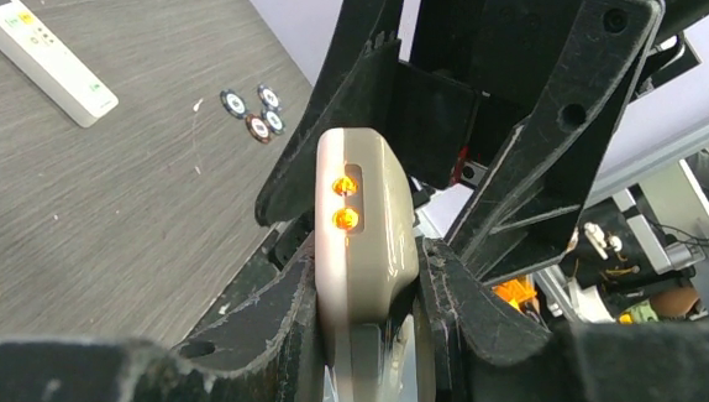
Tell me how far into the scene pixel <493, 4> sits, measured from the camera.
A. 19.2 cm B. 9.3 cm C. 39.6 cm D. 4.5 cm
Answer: A. 19.2 cm
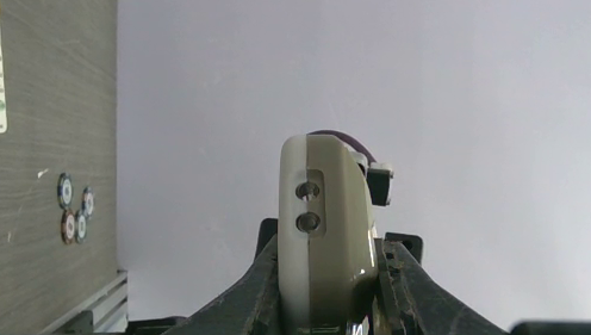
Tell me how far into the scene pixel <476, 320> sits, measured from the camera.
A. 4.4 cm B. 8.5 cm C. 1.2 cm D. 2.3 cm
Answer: B. 8.5 cm
